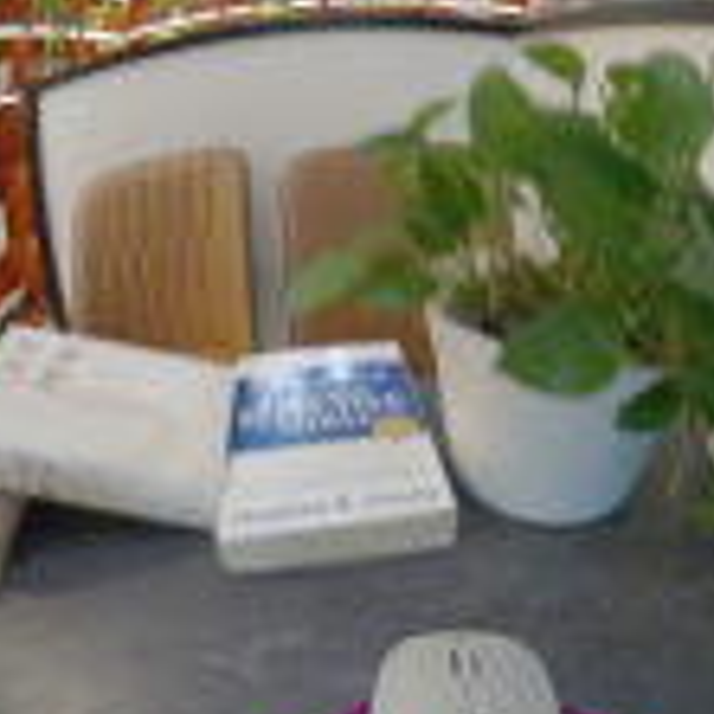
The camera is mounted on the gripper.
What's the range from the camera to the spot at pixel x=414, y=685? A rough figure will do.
12 centimeters
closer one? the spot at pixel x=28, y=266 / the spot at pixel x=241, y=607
The spot at pixel x=241, y=607
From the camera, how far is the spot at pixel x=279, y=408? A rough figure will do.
41 centimeters
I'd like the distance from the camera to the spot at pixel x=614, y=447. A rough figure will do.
29 centimeters
